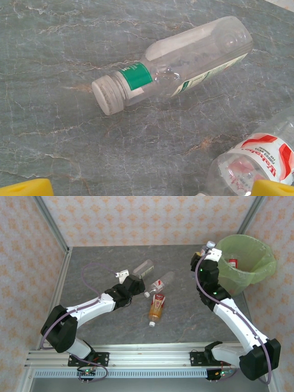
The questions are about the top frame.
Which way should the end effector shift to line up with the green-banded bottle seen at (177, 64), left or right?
right
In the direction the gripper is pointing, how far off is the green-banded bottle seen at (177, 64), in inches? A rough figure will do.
6
